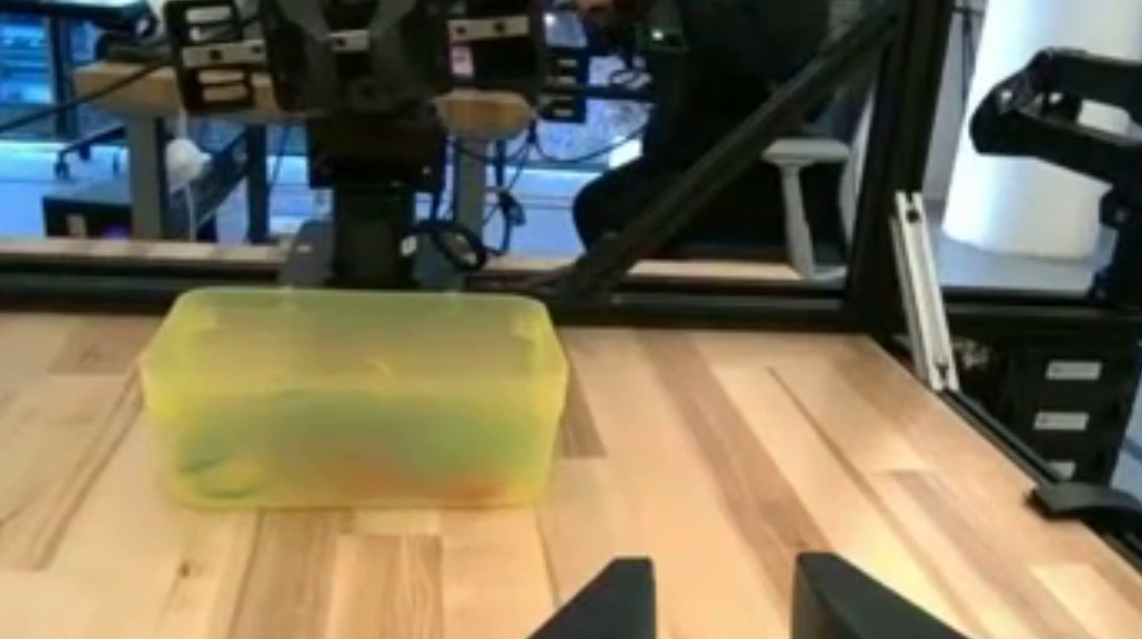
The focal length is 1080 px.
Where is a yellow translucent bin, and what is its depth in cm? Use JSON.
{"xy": [344, 401], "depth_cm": 46.8}
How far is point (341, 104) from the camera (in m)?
0.53
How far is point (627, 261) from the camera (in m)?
0.76
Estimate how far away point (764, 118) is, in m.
0.74
